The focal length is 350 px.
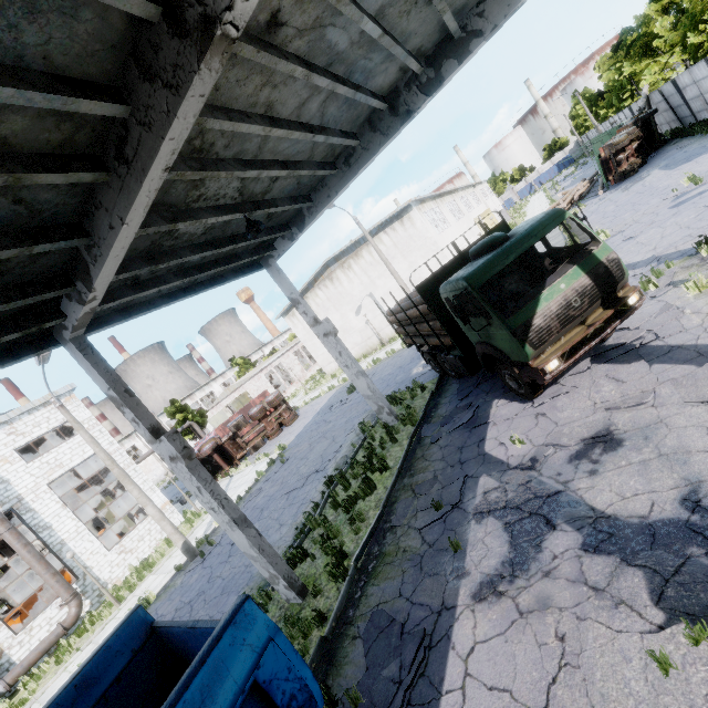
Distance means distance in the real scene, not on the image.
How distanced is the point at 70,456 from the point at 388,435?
1999 cm

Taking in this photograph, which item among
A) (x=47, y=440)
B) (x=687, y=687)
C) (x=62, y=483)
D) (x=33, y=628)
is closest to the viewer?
(x=687, y=687)

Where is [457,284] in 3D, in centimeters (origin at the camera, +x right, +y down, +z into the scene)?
(238, -159, 816)

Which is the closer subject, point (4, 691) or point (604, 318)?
point (604, 318)

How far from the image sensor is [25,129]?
3932 millimetres

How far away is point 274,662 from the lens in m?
2.89

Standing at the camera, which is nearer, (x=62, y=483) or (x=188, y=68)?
(x=188, y=68)

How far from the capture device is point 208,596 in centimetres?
1138

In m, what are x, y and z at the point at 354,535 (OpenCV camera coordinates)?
(0.01, 4.61, 8.96)

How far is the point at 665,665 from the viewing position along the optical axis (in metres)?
3.40

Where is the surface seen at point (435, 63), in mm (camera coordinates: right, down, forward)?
(1951, -6966, 8492)

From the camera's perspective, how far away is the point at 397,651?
5.48m

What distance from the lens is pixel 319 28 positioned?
5.63 metres

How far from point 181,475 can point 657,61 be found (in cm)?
4880

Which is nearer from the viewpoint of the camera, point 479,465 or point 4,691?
point 479,465

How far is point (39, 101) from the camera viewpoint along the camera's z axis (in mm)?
3520

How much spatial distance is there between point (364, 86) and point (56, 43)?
6513 mm

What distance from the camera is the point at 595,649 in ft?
12.9

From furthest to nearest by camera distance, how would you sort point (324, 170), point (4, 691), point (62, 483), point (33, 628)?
point (62, 483) > point (33, 628) > point (4, 691) > point (324, 170)

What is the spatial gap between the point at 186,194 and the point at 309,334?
27995 mm

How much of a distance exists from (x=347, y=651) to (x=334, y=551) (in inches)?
108

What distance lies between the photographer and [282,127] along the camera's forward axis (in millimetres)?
6852

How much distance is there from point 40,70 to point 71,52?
356 millimetres
